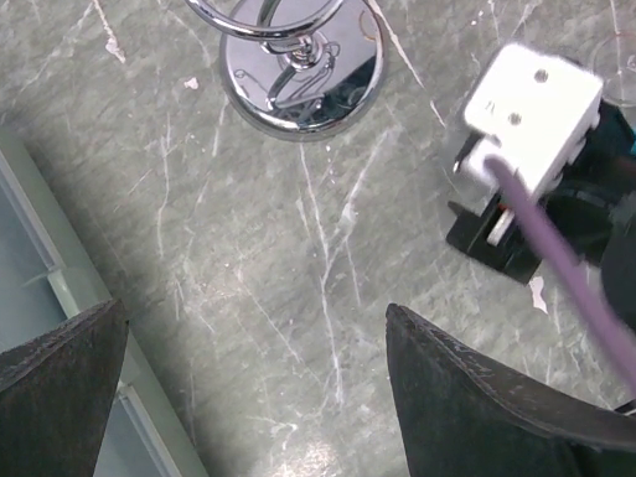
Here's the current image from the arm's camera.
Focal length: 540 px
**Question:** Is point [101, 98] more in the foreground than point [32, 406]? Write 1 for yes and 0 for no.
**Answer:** 0

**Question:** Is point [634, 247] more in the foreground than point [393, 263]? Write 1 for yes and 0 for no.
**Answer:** 1

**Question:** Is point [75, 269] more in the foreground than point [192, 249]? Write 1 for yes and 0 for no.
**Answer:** 1

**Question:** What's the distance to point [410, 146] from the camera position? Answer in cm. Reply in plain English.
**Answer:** 48.8cm from the camera.

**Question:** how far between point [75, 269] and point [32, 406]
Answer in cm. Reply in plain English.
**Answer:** 29.2cm

